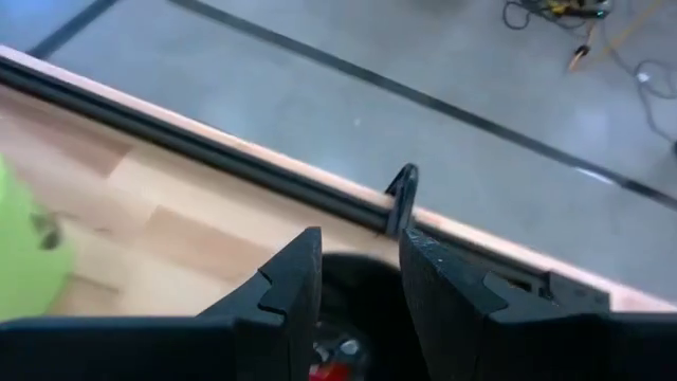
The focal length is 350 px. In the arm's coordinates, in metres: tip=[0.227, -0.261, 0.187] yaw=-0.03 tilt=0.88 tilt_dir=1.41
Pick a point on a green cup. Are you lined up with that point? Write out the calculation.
Green cup: at (36, 254)
Going straight down, the gripper lands at: (312, 327)
Gap right in the picture ~ -0.182 m
Gap up in the picture ~ 0.031 m
Picture right, in the arm's axes = (cos(yaw), sin(yaw)) = (cos(-0.03), sin(-0.03)) = (1.000, -0.030)
Picture up, in the arm's axes = (-sin(yaw), cos(yaw)) = (0.030, 1.000)
Move = gap right * picture right + gap up * picture up = -0.182 * (1.000, -0.030) + 0.031 * (0.030, 1.000) = (-0.181, 0.036) m
Goal = tip + move = (0.227, -0.261) + (-0.181, 0.036) = (0.046, -0.225) m
Length of the move = sqrt((-0.181)**2 + 0.036**2) = 0.185 m
Lined up (within 0.02 m)? 0.185 >= 0.02, so no
